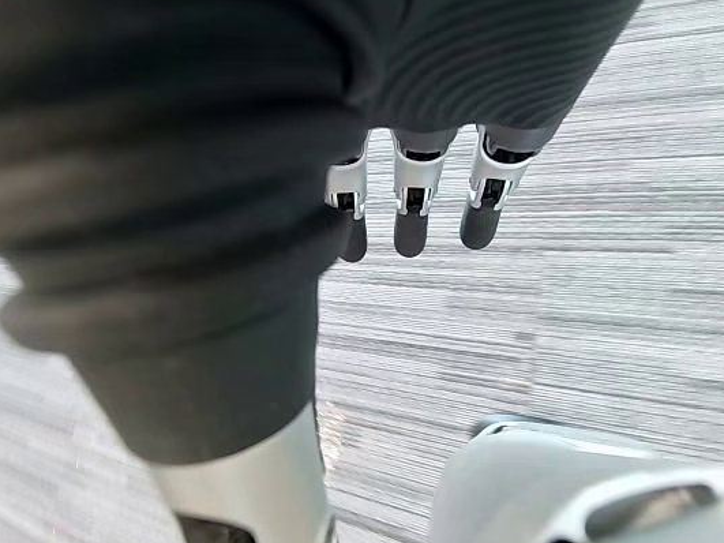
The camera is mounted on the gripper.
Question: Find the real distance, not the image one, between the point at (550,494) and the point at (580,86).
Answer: 187mm.

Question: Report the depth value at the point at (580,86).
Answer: 91mm.

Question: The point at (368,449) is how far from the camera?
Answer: 622mm.

